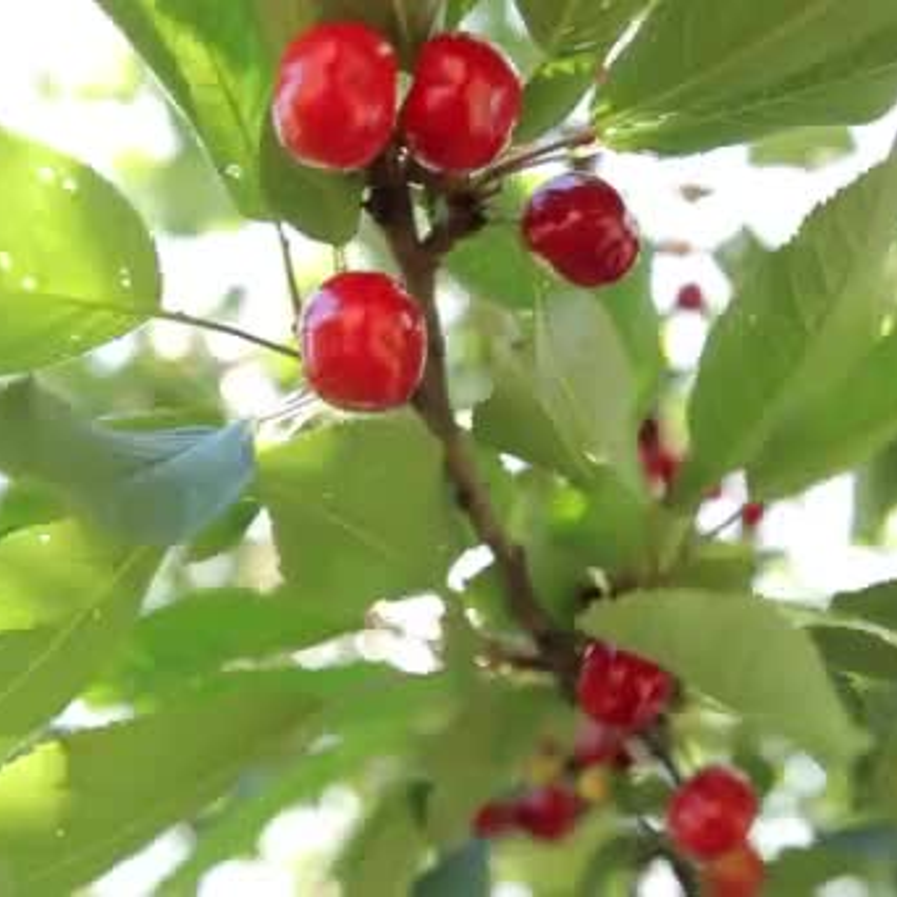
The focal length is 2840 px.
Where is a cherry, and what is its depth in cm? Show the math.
Position in the image: (337, 95)
Edge pixels: (326, 166), (347, 22)
Apparent size = √((347 - 326)² + (166 - 22)²) = 146 px
True size ≈ 1.5 cm
Depth = focal length · true size / apparent size = 2840 · 1.5 / 146 = 29.2 cm
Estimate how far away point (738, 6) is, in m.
0.309
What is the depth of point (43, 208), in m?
0.298
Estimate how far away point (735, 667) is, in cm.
28.5
